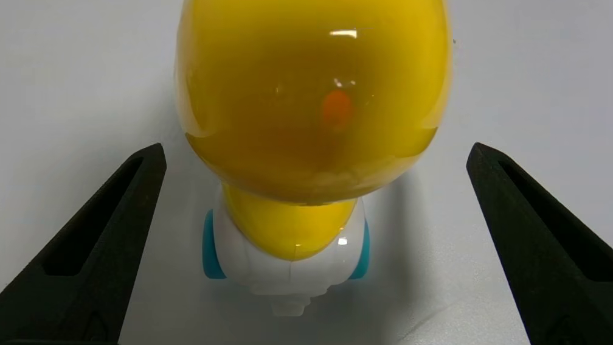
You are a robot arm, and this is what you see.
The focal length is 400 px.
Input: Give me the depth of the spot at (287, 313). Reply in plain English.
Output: Approximately 128 mm.
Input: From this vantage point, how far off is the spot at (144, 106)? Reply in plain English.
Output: I'd estimate 168 mm.
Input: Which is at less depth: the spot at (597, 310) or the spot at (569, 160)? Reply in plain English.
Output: The nearer one is the spot at (597, 310).
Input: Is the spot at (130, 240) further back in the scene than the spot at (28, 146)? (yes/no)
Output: no
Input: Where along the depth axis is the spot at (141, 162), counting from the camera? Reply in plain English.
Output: About 111 mm.
